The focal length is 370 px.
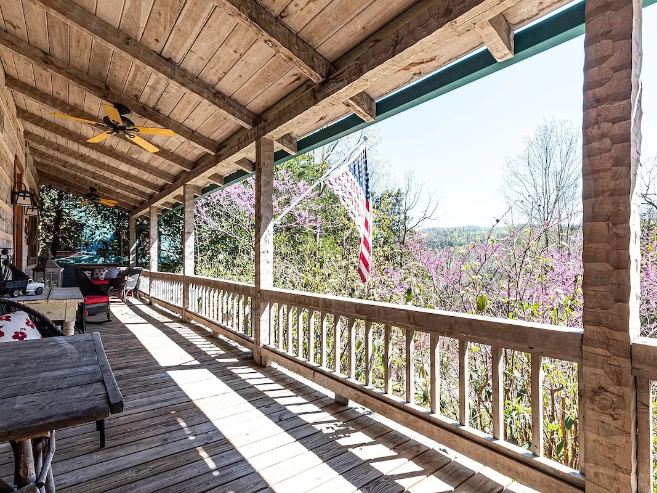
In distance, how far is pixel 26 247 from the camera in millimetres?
7424

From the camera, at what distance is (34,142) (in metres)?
6.64

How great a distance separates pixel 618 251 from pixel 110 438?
9.30 feet

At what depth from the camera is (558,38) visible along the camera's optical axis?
1786mm

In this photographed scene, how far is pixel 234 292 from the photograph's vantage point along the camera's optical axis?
4.49 m

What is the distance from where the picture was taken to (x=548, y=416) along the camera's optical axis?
7.67ft

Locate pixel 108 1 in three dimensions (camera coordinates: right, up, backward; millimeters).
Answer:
(-1582, 1763, -2727)

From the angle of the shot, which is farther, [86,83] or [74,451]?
[86,83]

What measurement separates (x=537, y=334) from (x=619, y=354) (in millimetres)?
313

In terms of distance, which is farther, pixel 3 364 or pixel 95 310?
pixel 95 310

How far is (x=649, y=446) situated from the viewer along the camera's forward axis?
4.32 feet

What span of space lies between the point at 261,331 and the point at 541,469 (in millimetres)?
2691

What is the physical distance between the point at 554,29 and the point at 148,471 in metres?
3.02

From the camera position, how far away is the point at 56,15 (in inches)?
111

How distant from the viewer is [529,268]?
3.05 metres

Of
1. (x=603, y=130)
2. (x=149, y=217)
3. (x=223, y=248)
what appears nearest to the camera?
(x=603, y=130)

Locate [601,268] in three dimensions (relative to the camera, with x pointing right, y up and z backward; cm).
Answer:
(106, -9, -141)

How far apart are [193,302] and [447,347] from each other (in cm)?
406

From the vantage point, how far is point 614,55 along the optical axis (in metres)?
1.37

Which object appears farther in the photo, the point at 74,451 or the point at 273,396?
the point at 273,396

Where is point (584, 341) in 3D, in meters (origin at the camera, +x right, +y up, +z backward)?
(1.02, -0.38, -1.46)

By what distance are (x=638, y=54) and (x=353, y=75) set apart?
4.97ft

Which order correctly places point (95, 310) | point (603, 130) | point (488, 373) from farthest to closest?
point (95, 310), point (488, 373), point (603, 130)
